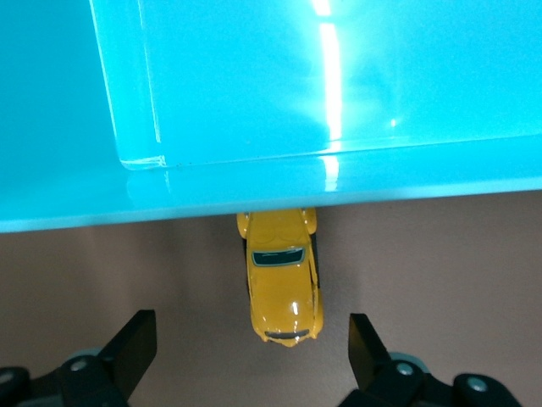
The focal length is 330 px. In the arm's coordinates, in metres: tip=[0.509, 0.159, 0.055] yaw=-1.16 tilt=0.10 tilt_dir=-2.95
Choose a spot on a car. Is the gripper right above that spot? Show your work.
Car: at (282, 288)
Spot straight below the gripper: (257, 301)
Error right in the picture ≈ 0.015 m
Error up in the picture ≈ 0.009 m
Picture right, in the arm's axes = (cos(yaw), sin(yaw)) = (cos(-1.16), sin(-1.16)) = (0.399, -0.917)
Picture up, in the arm's axes = (-sin(yaw), cos(yaw)) = (0.917, 0.399)
Move = error right × picture right + error up × picture up = 0.015 × (0.399, -0.917) + 0.009 × (0.917, 0.399) = (0.014, -0.010) m
New position = tip + move = (0.509, 0.159) + (0.014, -0.010) = (0.523, 0.149) m
Length of the move = √(0.014² + (-0.010)²) = 0.017 m
Lined up (within 0.02 m)? 0.017 < 0.02, so yes
